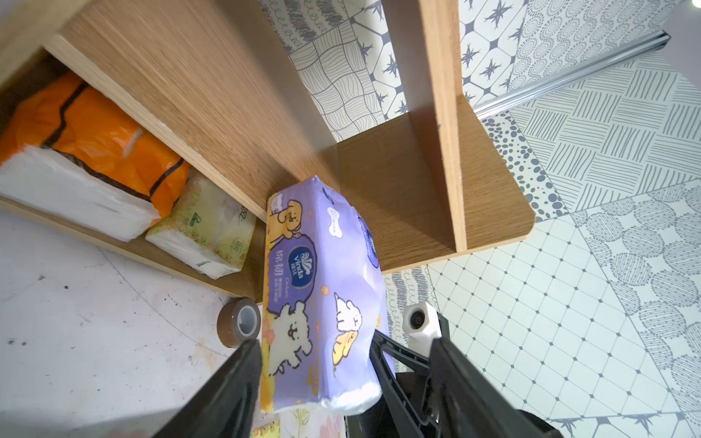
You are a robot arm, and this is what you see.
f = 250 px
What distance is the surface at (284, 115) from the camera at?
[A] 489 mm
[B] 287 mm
B
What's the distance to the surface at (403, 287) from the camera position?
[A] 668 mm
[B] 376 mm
A
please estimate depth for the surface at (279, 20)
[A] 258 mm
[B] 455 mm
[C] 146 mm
B
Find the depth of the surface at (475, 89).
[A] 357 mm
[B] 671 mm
B
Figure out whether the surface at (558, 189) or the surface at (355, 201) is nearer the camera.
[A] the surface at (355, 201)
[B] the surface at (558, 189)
A
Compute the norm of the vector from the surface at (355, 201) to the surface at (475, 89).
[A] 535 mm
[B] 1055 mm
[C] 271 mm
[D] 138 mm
A
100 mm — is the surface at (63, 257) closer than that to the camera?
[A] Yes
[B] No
B
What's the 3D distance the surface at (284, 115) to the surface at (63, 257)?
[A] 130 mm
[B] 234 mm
B
